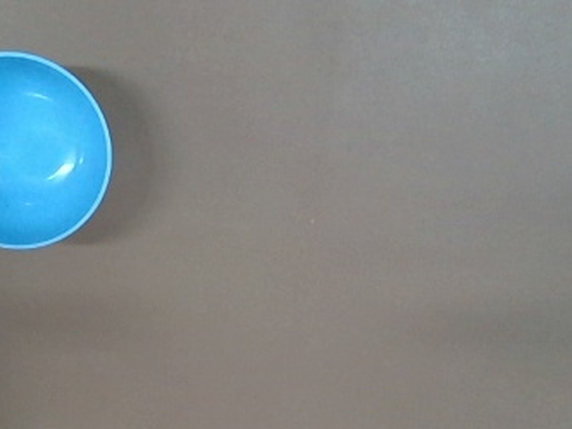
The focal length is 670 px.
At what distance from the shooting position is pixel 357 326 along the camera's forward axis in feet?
1.822

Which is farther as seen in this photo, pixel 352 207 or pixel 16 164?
pixel 352 207

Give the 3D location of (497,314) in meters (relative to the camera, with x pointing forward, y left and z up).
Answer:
(0.570, -0.171, -0.083)

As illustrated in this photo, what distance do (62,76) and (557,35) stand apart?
1.192ft

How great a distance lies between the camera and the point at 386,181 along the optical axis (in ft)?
1.759

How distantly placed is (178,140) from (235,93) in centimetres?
5.5

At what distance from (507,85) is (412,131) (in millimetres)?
78

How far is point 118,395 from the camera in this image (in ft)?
1.764

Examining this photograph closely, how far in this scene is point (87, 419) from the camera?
53.8 centimetres

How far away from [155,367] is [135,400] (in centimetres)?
3.5

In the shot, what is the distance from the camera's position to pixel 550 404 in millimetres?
593

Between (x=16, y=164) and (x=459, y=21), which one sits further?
(x=459, y=21)

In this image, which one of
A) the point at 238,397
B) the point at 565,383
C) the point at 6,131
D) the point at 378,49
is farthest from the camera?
the point at 565,383

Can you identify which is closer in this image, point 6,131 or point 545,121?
point 6,131

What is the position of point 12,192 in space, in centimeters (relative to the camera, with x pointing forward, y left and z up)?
(47.7, 20.3, 1.7)

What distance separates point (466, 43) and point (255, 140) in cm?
17.0

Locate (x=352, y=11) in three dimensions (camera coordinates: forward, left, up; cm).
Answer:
(50.8, -4.7, 14.8)

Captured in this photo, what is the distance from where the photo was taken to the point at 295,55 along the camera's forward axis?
50.8 centimetres

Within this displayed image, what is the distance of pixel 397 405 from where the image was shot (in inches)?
22.61

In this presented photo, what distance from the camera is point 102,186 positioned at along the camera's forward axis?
17.86 inches

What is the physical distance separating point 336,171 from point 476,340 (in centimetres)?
18.6

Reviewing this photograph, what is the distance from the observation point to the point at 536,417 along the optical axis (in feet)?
1.950

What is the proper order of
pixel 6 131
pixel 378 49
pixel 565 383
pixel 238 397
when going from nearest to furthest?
pixel 6 131 < pixel 378 49 < pixel 238 397 < pixel 565 383
